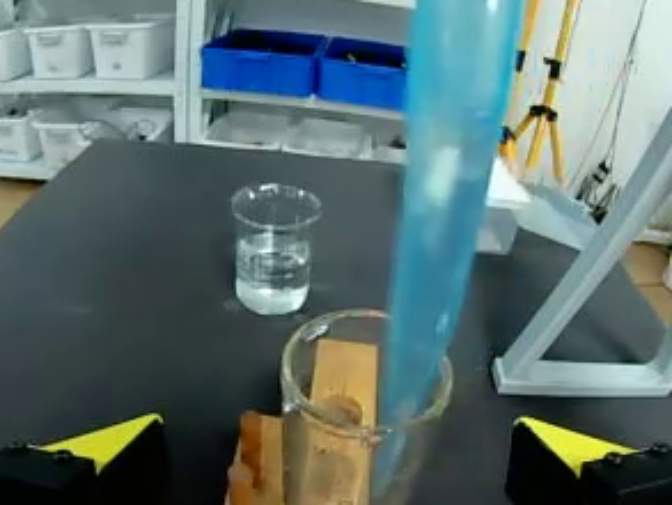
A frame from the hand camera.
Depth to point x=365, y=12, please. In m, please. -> about 2.0 m
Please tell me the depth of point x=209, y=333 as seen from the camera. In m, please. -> about 0.3 m
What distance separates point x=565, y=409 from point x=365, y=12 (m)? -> about 2.1 m
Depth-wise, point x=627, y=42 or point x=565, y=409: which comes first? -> point x=565, y=409
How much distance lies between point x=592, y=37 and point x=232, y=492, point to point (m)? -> about 2.5 m
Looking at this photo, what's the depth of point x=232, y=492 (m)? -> about 0.2 m
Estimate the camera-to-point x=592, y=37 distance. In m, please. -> about 2.0 m
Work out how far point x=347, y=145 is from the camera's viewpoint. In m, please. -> about 2.0 m
